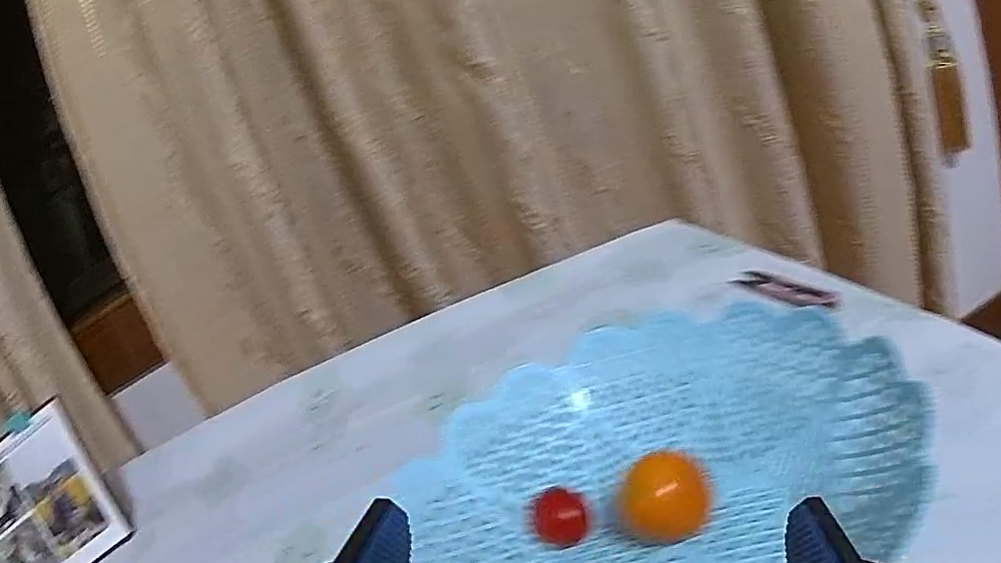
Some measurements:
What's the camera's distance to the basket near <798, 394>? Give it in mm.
I'd say 263 mm.
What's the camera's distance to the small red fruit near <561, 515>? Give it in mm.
I'd say 259 mm.
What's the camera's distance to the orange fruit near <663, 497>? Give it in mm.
I'd say 240 mm.
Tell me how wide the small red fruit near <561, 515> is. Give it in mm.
27 mm or so.
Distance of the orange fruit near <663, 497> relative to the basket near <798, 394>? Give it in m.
Around 0.078 m.
